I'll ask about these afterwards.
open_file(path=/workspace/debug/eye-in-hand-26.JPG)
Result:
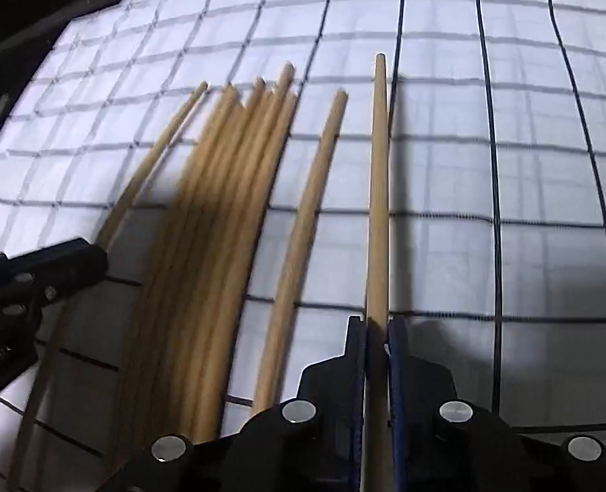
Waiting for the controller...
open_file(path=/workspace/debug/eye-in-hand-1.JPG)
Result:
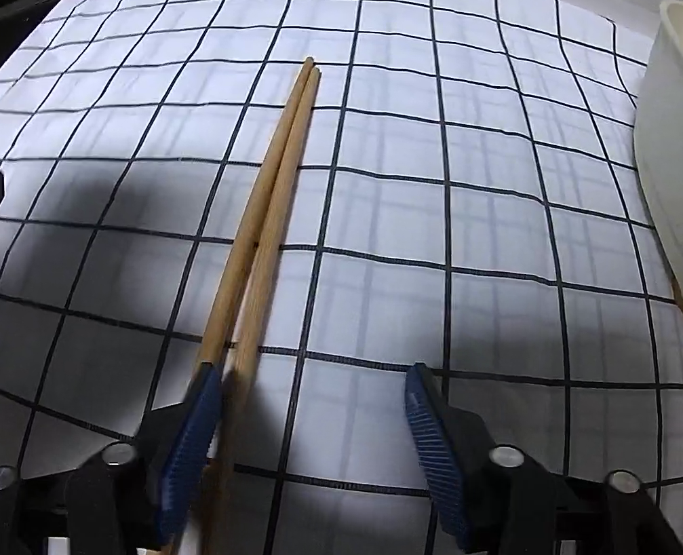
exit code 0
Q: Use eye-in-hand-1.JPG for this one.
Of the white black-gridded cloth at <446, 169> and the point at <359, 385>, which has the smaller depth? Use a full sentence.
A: When the white black-gridded cloth at <446, 169> and the point at <359, 385> are compared by distance to the camera, the closer is the point at <359, 385>.
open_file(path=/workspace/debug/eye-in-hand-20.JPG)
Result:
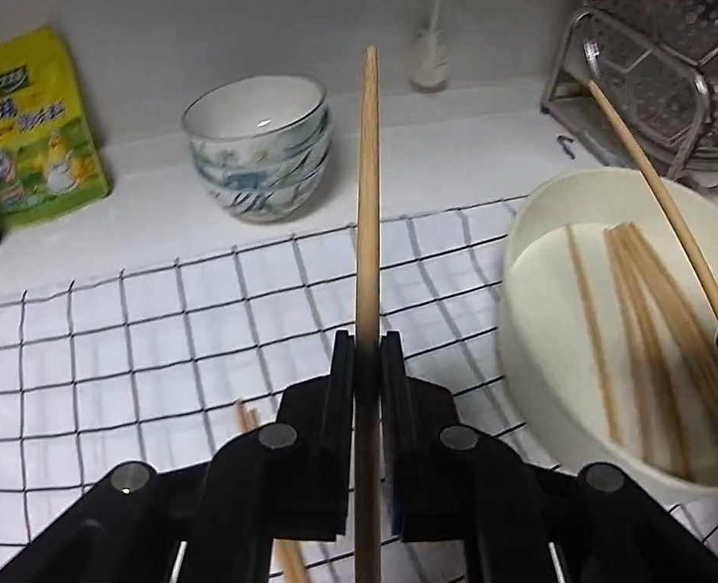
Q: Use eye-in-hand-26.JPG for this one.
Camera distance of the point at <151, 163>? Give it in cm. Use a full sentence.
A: The camera is separated from the point at <151, 163> by 20.6 centimeters.
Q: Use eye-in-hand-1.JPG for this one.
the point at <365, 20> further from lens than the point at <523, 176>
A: yes
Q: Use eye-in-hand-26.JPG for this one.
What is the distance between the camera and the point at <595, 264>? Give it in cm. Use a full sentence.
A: In camera coordinates, the point at <595, 264> has a depth of 12.8 centimeters.
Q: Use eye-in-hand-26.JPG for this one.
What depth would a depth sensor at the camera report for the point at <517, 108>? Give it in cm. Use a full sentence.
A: From the look of it, the point at <517, 108> is 16.7 centimeters from the camera.
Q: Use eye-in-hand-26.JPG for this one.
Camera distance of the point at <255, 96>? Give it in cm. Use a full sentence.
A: The distance between the lens and the point at <255, 96> is 20.7 centimeters.
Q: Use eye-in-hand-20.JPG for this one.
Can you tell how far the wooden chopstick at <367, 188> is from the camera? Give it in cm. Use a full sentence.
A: Along the camera's viewing axis, the wooden chopstick at <367, 188> is 15.0 centimeters out.
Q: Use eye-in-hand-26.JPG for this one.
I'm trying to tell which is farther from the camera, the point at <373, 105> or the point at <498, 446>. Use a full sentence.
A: Of the point at <373, 105> and the point at <498, 446>, the one sitting further away is the point at <373, 105>.
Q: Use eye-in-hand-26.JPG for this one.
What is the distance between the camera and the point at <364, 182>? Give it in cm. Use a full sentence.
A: The distance from the camera to the point at <364, 182> is 16.9 centimeters.
